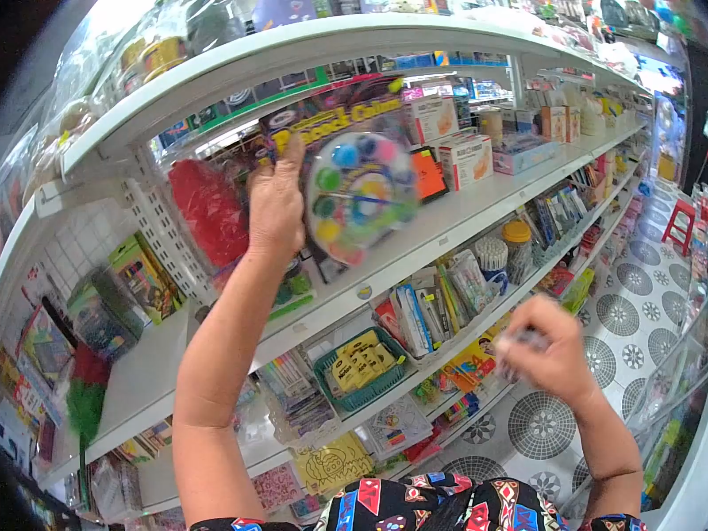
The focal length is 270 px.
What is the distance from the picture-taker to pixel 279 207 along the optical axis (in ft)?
0.74

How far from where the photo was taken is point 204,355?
0.732ft

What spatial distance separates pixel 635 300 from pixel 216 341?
254.2cm

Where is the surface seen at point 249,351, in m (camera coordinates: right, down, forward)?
(-0.109, 0.085, 0.254)

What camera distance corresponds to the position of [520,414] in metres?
1.04

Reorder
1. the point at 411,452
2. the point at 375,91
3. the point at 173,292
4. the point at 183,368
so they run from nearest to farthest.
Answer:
the point at 183,368, the point at 375,91, the point at 173,292, the point at 411,452

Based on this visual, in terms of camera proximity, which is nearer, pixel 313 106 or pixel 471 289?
pixel 313 106

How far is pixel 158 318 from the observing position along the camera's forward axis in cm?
50.0

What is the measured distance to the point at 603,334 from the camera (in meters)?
1.17

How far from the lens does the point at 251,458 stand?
52.7 cm

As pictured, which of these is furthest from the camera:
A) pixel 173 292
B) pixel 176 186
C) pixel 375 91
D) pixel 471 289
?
pixel 471 289

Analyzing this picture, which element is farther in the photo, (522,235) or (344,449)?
(344,449)

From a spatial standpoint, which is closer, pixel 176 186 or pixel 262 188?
pixel 262 188

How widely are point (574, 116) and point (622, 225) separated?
6.166 ft

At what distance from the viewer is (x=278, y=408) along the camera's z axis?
0.59m

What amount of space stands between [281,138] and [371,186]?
0.12 metres

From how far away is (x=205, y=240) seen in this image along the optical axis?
487mm

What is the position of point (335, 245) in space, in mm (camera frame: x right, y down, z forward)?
(-21, -24, 321)

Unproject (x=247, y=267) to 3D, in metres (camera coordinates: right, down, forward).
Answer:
(-0.096, 0.001, 0.232)

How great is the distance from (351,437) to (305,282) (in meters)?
0.70

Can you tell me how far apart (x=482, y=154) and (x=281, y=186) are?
0.51 metres

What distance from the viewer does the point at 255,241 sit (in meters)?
0.23

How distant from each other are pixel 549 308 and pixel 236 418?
733 millimetres
